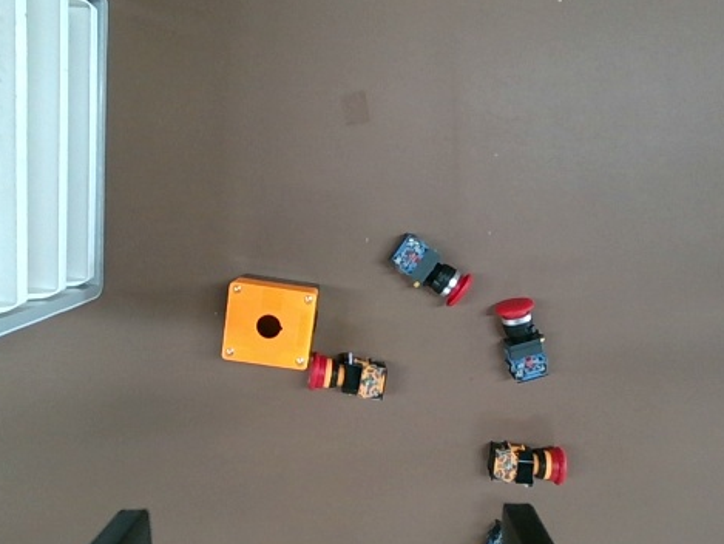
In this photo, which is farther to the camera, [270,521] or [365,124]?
[270,521]

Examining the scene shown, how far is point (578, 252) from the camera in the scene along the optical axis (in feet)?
1.948

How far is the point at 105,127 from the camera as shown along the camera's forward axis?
57.1 cm

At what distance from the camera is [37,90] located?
46.4 cm

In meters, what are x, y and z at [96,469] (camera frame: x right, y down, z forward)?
(-0.275, 0.204, 0.611)

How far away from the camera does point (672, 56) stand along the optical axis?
572 millimetres

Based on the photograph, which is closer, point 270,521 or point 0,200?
point 0,200

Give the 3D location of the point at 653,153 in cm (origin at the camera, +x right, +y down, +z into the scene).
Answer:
(28.5, -11.5, 58.4)

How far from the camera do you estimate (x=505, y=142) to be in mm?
579

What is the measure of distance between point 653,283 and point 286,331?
14.59 inches

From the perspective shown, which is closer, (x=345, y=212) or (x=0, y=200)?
(x=0, y=200)

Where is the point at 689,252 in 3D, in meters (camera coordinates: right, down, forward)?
(0.329, -0.019, 0.596)

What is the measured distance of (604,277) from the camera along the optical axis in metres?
0.598

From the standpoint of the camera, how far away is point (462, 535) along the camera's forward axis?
2.063ft

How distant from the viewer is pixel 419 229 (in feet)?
1.929

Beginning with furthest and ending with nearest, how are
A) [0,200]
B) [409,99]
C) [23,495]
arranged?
[23,495] > [409,99] > [0,200]

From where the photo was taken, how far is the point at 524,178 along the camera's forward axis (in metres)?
0.584

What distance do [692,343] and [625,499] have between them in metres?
0.181

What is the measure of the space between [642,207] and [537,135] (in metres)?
0.129

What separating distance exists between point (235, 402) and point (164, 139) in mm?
267

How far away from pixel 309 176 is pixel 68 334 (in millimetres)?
287

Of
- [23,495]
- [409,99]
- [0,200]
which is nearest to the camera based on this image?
[0,200]

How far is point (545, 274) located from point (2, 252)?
0.471 meters
